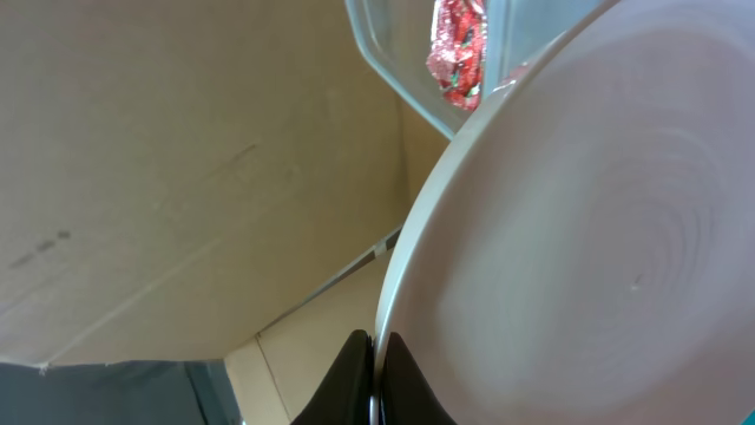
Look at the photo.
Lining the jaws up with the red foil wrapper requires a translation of 0.061 meters to the right and 0.075 meters up.
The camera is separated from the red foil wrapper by 0.278 meters.
